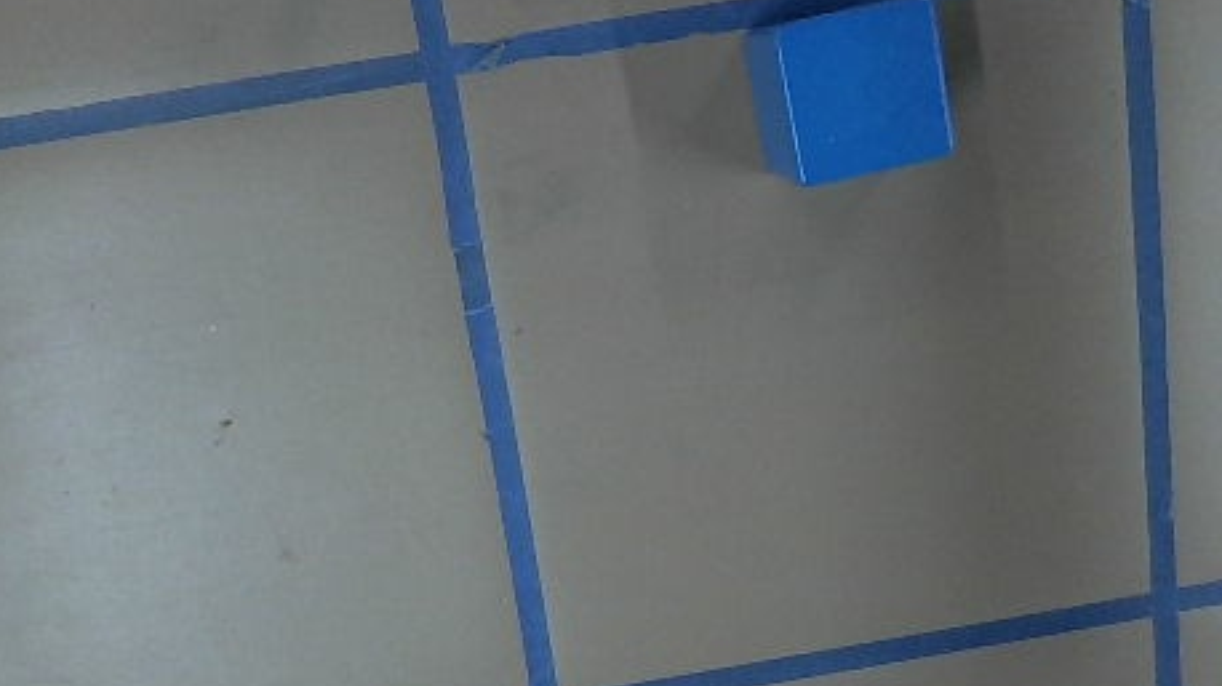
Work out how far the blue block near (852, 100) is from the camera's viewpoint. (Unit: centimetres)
37.6 centimetres
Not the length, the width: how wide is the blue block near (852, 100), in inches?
2.3 inches
